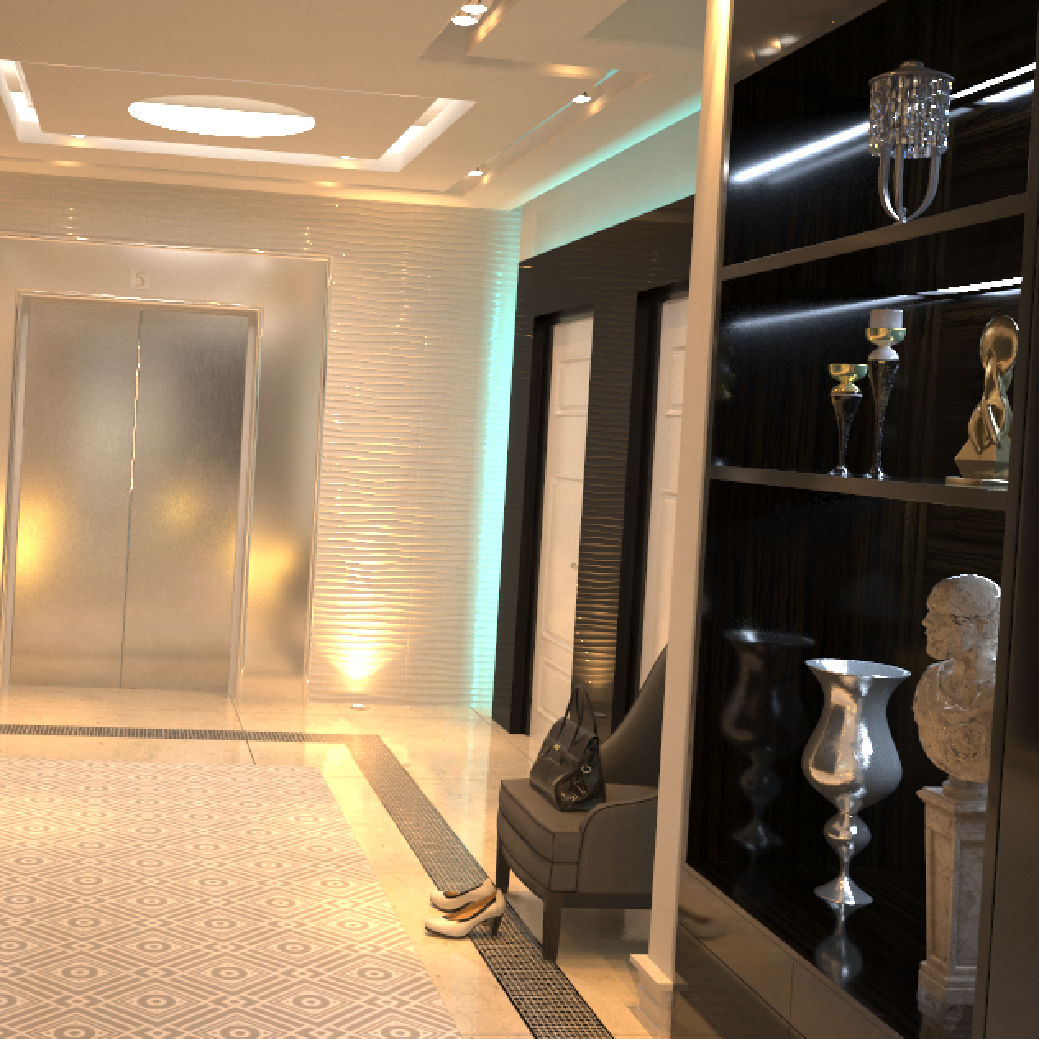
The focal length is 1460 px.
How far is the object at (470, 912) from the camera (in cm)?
420.2
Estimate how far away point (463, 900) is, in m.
4.353
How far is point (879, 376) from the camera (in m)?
3.086
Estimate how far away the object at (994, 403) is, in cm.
270.8
